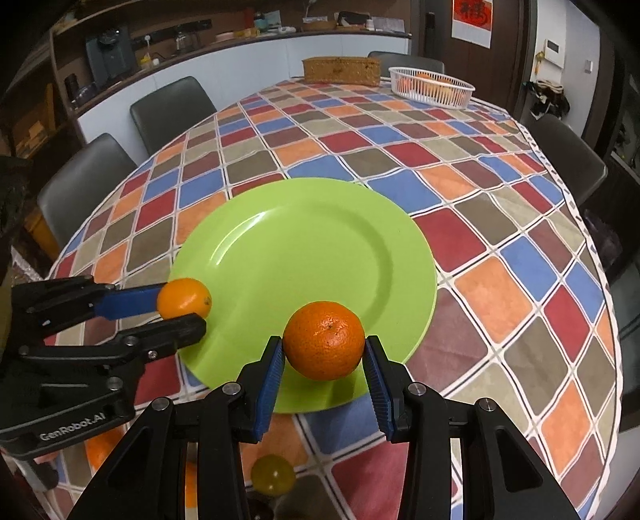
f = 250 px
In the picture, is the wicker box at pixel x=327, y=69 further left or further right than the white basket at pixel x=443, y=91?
Left
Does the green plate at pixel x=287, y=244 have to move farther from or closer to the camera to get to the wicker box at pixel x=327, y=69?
Farther
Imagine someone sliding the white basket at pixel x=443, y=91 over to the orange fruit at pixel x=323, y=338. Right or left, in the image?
Left
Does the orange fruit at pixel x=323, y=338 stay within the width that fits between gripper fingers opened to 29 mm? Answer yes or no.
No
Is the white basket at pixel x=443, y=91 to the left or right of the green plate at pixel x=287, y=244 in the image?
Right
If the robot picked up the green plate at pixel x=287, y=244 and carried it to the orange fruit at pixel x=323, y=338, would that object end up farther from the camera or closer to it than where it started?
Closer
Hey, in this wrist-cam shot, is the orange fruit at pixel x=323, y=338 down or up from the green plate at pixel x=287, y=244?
Down
